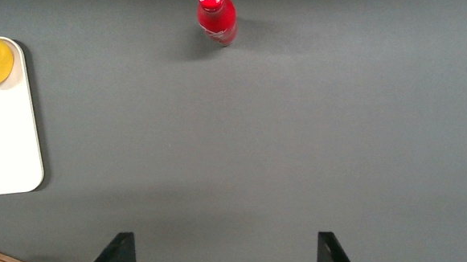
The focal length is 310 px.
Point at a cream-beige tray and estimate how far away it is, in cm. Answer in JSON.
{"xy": [10, 147], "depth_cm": 52.9}
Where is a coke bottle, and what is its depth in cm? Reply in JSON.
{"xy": [216, 14], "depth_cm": 36.6}
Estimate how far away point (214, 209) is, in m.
0.55
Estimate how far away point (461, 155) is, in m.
0.54
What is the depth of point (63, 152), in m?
0.53
